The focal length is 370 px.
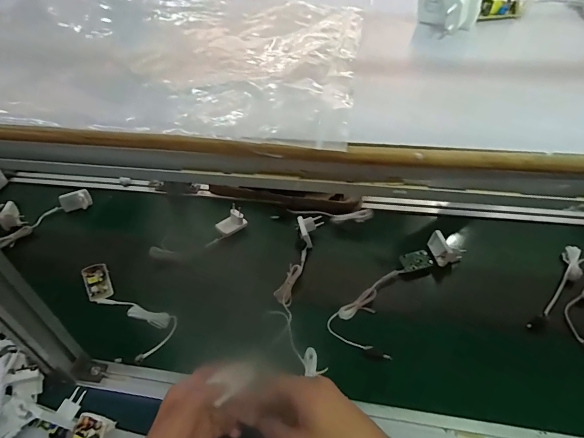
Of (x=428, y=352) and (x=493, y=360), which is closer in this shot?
(x=493, y=360)

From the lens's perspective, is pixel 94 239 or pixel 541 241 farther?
pixel 541 241

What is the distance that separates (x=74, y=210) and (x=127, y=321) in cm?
30.7

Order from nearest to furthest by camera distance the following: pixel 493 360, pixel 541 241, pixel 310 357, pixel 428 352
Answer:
pixel 310 357 → pixel 493 360 → pixel 428 352 → pixel 541 241

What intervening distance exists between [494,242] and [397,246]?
407mm

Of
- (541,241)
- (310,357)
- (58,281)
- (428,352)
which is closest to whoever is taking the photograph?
(310,357)

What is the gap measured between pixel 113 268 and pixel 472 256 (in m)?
0.943

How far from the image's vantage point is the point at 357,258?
797mm

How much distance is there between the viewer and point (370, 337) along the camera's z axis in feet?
2.512

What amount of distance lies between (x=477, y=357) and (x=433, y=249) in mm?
206

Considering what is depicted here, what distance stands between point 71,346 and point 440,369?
0.629m

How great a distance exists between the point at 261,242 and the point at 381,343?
326 millimetres

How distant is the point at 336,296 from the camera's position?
0.794 metres

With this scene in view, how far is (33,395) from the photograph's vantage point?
19.85 inches

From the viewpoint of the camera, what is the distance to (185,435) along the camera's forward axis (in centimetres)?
38.4

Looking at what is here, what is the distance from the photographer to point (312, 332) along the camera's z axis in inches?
30.38

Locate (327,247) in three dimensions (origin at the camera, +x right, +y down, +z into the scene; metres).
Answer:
(0.077, 0.061, 0.796)

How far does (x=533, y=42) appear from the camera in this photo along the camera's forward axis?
383 millimetres

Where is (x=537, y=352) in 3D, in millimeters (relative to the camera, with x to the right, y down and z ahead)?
(397, 217, 608)

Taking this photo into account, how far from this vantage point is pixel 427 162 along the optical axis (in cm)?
24.0

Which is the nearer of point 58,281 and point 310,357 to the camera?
point 310,357

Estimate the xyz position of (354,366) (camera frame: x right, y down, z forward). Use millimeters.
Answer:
(128, 303, 754)

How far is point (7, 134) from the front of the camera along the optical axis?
287 millimetres
